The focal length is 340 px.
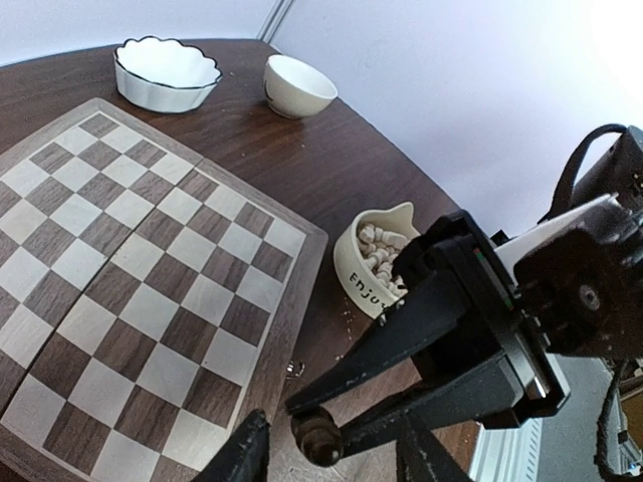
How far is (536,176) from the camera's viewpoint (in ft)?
1.85

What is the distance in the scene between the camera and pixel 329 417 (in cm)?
10.4

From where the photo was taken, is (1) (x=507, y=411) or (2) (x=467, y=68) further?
(2) (x=467, y=68)

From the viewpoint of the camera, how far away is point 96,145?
0.772 feet

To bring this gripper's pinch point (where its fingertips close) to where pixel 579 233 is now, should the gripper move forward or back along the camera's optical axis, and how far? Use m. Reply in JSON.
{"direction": "back", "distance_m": 0.032}

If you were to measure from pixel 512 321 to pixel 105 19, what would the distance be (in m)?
0.59

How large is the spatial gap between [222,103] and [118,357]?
14.34 inches

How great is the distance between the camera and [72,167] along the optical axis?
21.1cm

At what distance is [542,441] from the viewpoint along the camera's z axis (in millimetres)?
351

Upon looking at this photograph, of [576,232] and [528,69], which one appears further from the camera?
[528,69]

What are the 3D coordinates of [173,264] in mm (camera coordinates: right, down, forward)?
(-110, 9, 219)

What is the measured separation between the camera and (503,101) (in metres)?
0.54

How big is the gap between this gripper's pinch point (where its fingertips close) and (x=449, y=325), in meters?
0.05

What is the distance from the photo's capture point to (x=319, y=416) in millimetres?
103

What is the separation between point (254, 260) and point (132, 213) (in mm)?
103

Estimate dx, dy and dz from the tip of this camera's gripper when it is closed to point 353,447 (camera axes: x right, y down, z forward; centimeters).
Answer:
(0.7, 1.6, 1.1)

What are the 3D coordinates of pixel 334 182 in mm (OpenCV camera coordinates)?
(4, -91, 440)

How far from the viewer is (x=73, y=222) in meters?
0.19

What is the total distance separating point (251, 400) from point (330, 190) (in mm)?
289

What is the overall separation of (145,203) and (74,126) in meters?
0.12

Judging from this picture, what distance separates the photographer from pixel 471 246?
13.2 centimetres

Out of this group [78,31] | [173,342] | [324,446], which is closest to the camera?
[324,446]

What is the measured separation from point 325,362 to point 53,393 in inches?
7.99

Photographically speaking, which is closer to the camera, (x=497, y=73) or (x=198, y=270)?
(x=198, y=270)

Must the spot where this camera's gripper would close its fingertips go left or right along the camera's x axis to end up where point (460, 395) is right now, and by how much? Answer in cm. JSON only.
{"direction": "right", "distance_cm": 4.5}

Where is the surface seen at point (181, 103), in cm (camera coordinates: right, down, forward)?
(-17.2, -16.9, 33.8)

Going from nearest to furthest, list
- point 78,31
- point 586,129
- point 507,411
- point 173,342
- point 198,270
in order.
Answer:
1. point 507,411
2. point 173,342
3. point 198,270
4. point 78,31
5. point 586,129
